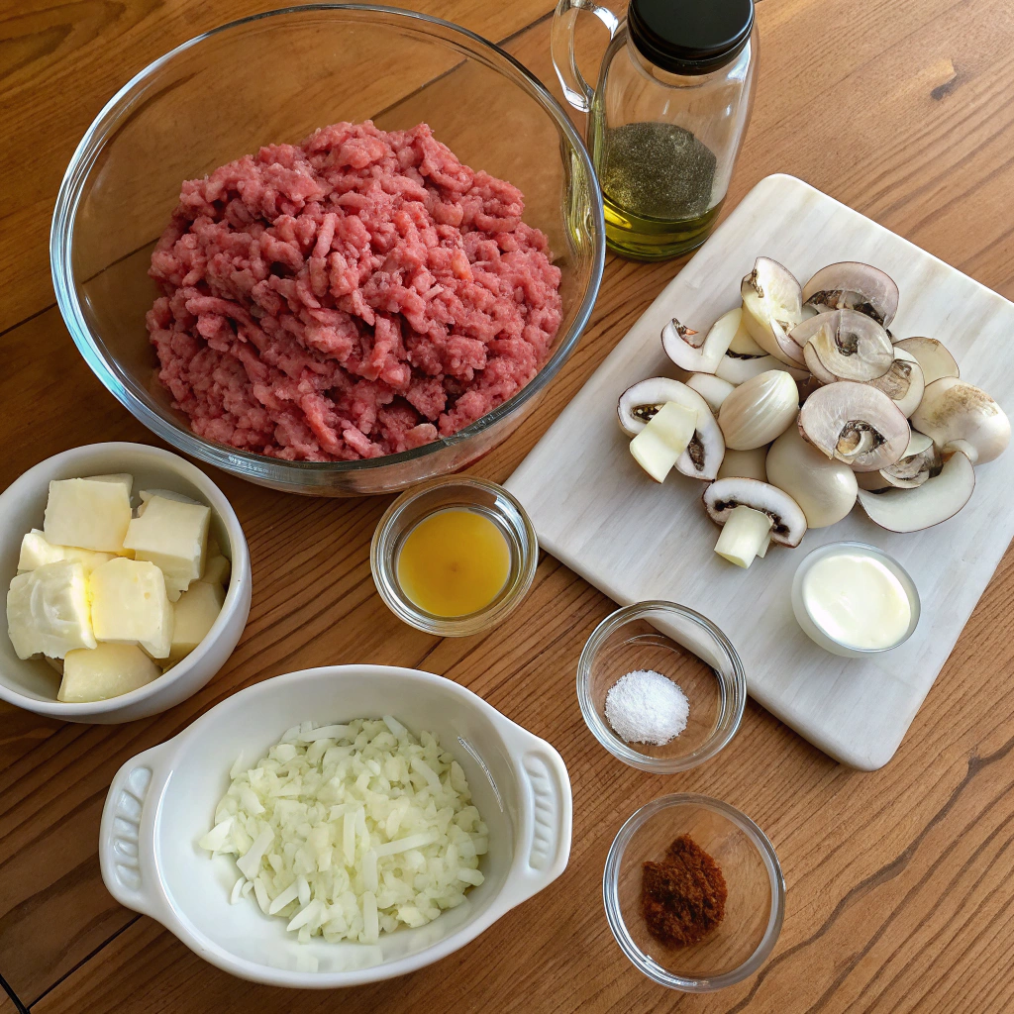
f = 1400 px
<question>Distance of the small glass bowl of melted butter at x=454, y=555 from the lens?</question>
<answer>58.3 centimetres</answer>
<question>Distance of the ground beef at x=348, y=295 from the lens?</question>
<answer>51.5 centimetres</answer>
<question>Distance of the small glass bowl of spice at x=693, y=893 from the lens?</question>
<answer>54.1 centimetres</answer>
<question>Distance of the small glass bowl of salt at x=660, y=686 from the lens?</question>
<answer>56.8 centimetres</answer>
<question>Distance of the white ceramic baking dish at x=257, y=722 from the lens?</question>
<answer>53.2 centimetres</answer>
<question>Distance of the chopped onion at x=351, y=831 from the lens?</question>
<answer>52.0 centimetres</answer>
